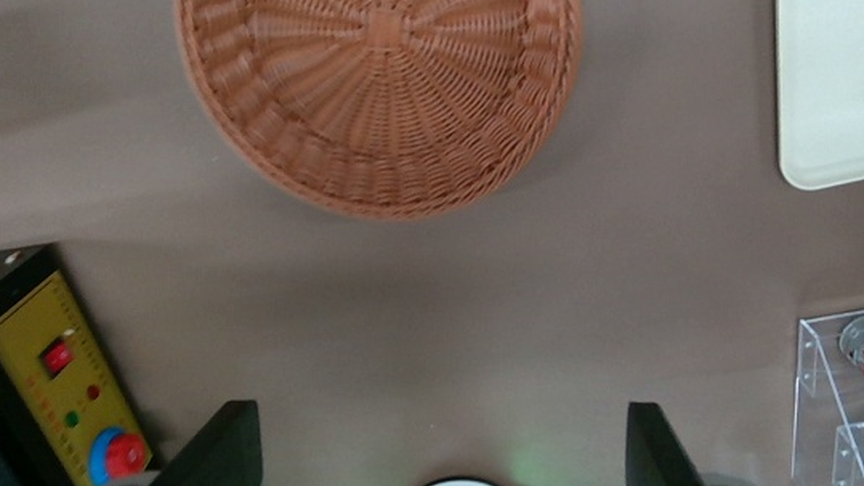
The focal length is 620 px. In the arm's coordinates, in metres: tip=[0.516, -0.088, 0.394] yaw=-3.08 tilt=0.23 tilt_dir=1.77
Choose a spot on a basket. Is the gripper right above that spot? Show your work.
Basket: at (380, 12)
Spot straight below the gripper: (462, 100)
Gap right in the image ≈ -0.062 m
Gap up in the image ≈ 0.071 m
Image right, in the arm's axes = (cos(yaw), sin(yaw)) = (cos(-3.08), sin(-3.08)) = (-0.998, -0.062)
Image up, in the arm's axes = (-sin(yaw), cos(yaw)) = (0.062, -0.998)
Move = gap right × image right + gap up × image up = -0.062 × (-0.998, -0.062) + 0.071 × (0.062, -0.998) = (0.066, -0.067) m
Target = tip + move = (0.516, -0.088) + (0.066, -0.067) = (0.582, -0.155) m
Length of the move = √(0.066² + (-0.067)²) = 0.094 m
Lined up (within 0.02 m)? 0.094 ≥ 0.02, so no
